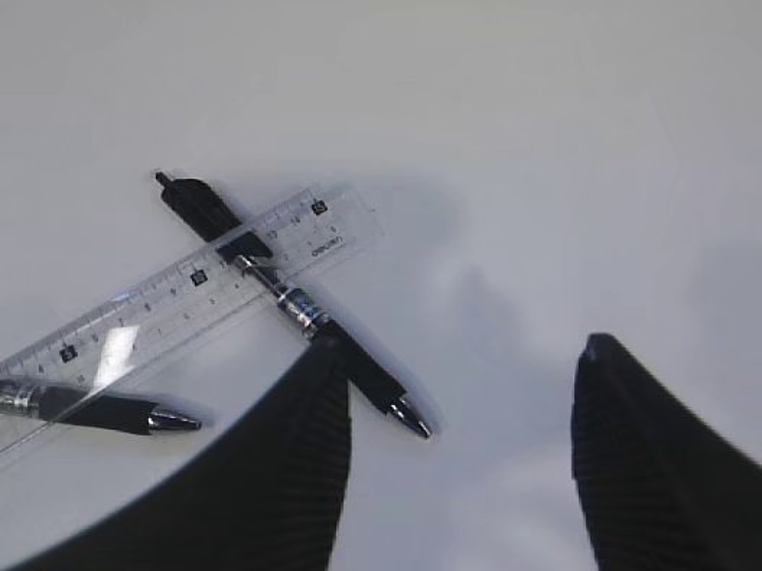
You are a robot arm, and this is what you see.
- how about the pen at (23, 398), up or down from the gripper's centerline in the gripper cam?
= down
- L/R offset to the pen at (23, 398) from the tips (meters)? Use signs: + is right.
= -0.146
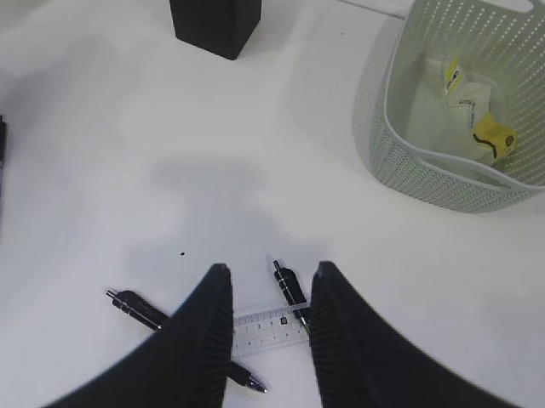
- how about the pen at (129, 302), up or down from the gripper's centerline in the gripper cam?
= down
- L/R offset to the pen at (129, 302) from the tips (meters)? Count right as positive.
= -0.108
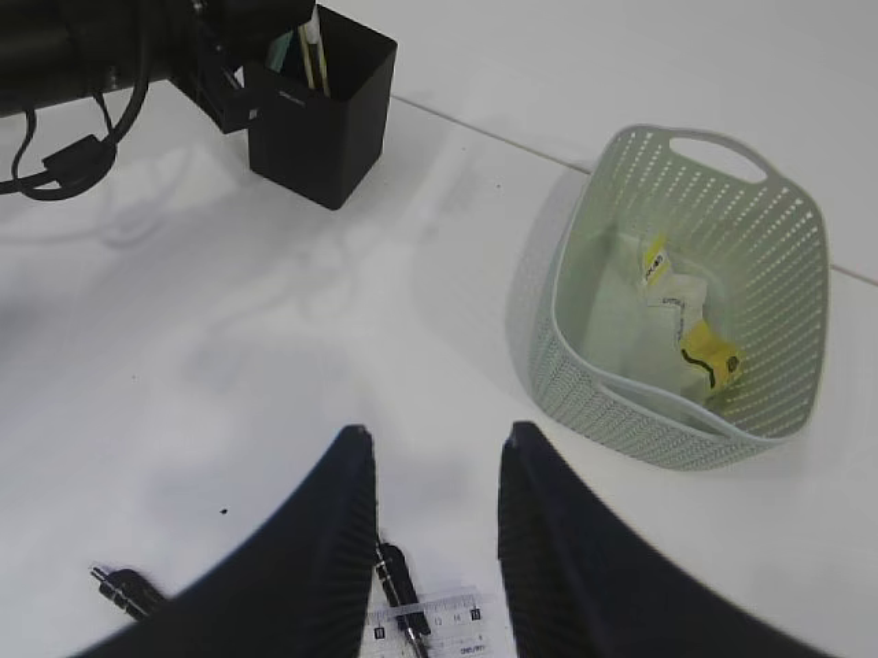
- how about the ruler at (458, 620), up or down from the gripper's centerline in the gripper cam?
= down
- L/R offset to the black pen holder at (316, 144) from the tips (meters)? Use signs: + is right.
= -0.071
